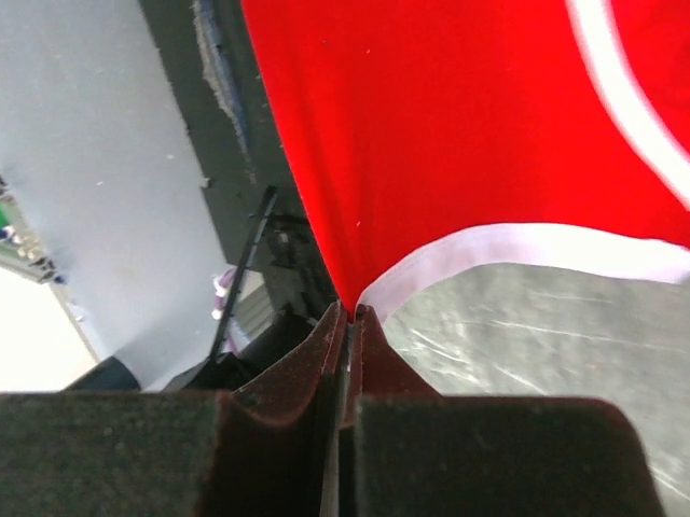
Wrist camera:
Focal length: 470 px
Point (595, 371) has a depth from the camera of 235 mm.
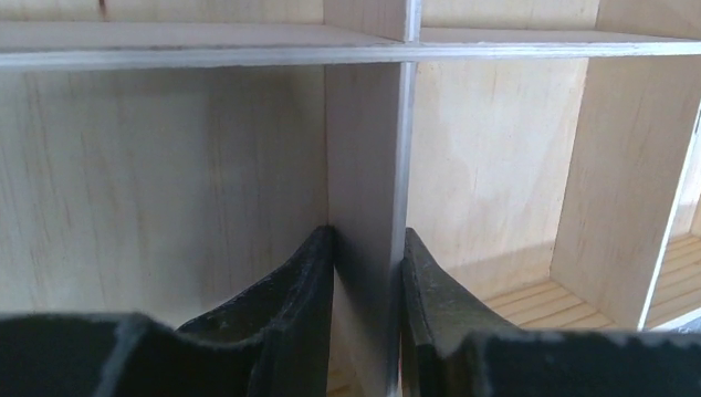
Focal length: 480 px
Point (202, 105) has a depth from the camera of 126 mm.
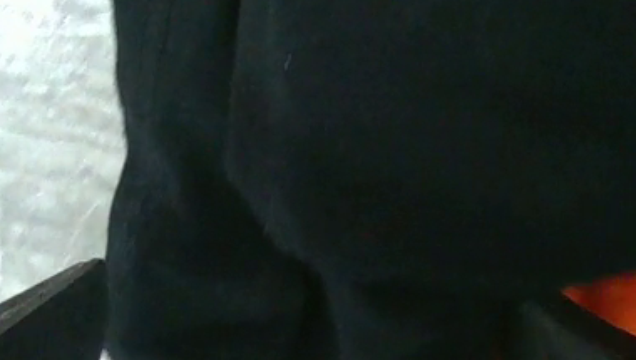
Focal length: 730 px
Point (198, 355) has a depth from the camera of 165 mm.
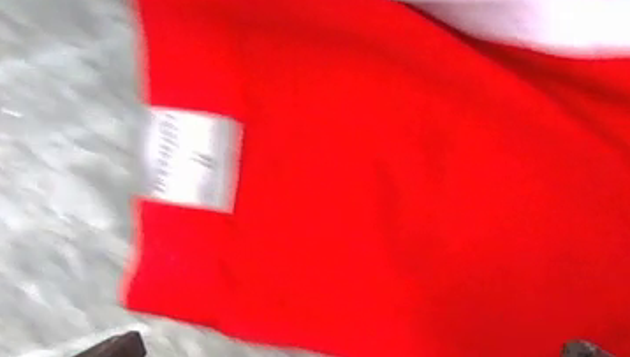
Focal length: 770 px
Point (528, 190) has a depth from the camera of 262 mm.
